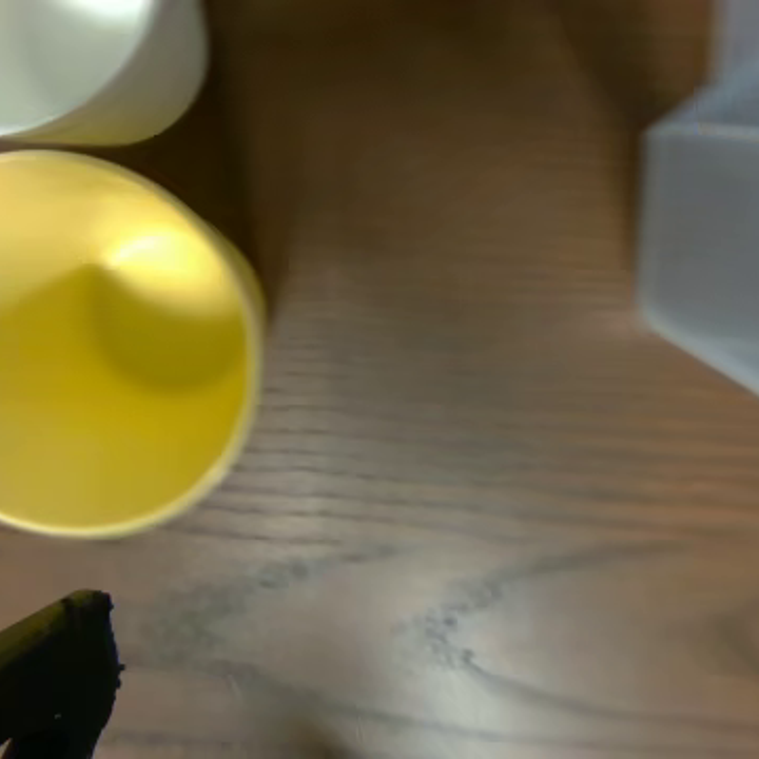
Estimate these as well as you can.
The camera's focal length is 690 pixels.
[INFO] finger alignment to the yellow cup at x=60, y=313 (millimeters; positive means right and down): -104, -4
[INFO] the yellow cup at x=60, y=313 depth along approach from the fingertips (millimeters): 111
